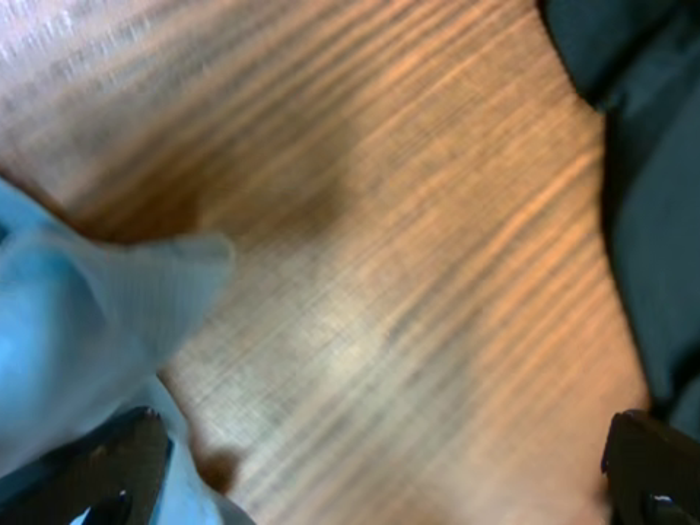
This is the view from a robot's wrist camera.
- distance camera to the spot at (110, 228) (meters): 0.112
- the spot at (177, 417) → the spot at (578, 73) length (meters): 0.157
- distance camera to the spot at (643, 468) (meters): 0.079
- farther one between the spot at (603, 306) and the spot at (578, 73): spot at (603, 306)
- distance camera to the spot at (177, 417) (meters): 0.129
